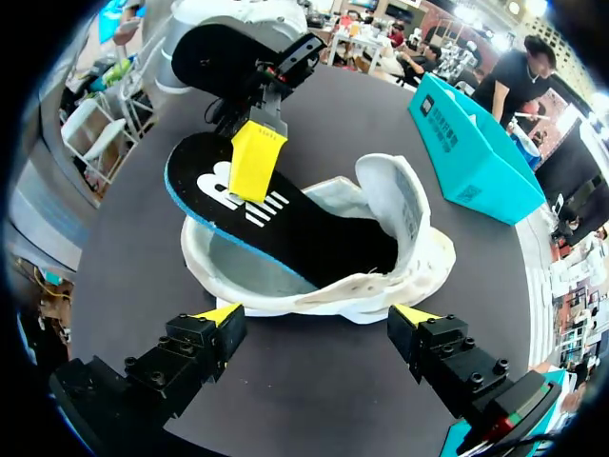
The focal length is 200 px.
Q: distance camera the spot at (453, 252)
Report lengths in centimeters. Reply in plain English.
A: The image puts the spot at (453, 252) at a depth of 20.2 centimetres.
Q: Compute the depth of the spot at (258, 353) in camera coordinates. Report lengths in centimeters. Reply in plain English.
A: The z-distance from the camera to the spot at (258, 353) is 17.6 centimetres.
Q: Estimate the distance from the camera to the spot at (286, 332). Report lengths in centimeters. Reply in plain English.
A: The spot at (286, 332) is at a depth of 19.2 centimetres.
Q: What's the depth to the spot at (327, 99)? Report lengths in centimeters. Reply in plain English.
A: Measured from the camera, the spot at (327, 99) is 40.7 centimetres away.
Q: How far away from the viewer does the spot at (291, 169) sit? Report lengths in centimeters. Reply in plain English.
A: The depth of the spot at (291, 169) is 28.5 centimetres.
